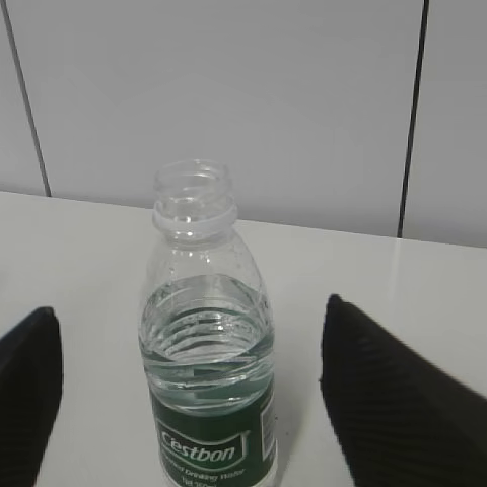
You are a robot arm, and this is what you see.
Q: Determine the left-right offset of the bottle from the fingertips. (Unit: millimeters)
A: 7 mm to the right, roughly.
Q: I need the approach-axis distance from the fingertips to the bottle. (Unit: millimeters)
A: 68 mm more.
